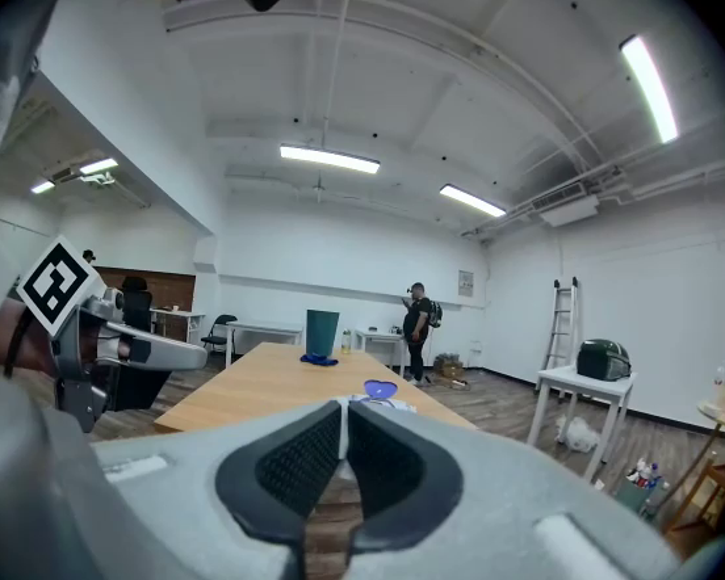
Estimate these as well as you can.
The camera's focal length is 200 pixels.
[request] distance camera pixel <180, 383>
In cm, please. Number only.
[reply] 154.7
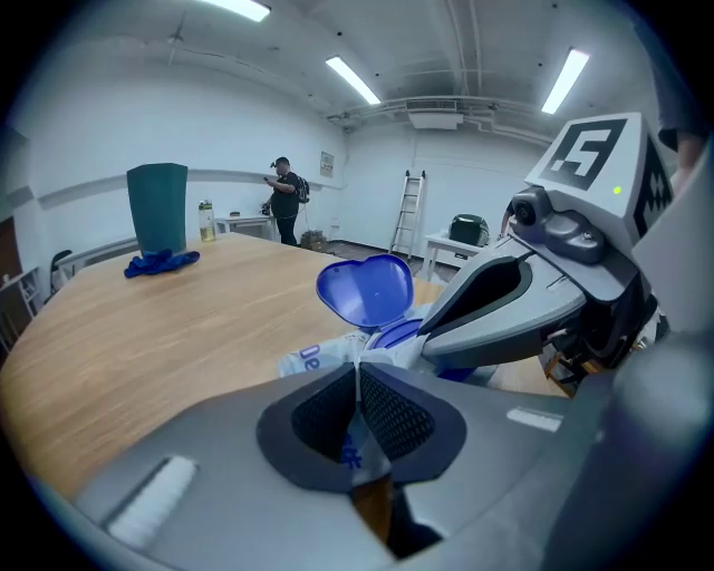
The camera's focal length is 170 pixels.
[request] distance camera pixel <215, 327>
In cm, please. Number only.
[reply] 15.6
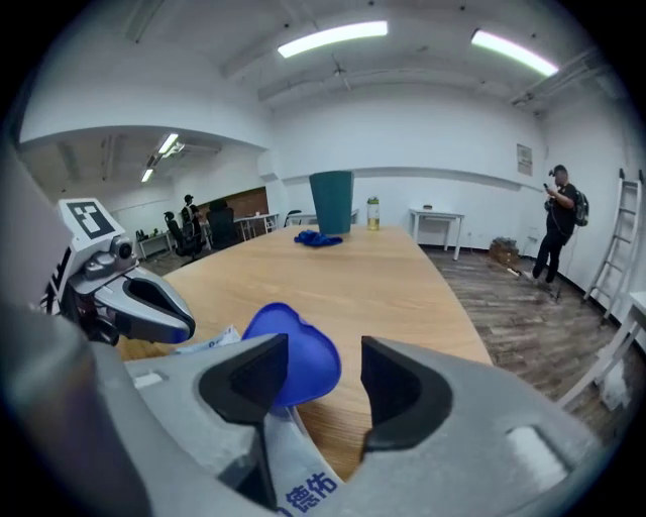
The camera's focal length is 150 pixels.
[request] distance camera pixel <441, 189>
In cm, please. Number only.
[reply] 209.7
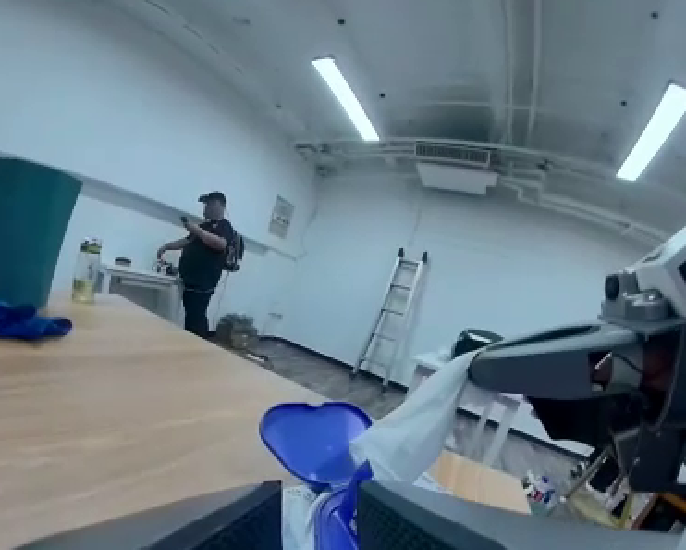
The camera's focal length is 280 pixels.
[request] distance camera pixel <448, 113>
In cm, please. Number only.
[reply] 319.4
